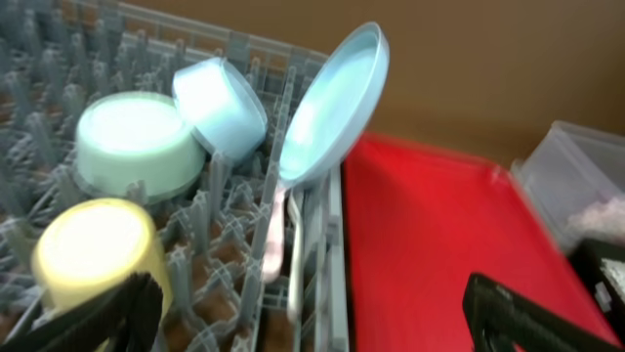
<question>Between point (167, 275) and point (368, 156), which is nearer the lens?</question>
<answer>point (167, 275)</answer>
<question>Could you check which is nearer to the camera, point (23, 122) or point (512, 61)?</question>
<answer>point (23, 122)</answer>
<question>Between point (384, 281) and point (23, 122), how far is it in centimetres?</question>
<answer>44.9 cm</answer>
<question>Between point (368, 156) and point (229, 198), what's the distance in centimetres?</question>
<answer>23.6 cm</answer>
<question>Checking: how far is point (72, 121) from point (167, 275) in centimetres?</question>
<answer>27.0 cm</answer>
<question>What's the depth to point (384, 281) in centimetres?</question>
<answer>34.2 cm</answer>
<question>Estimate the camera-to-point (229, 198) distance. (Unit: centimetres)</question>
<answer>34.7 cm</answer>
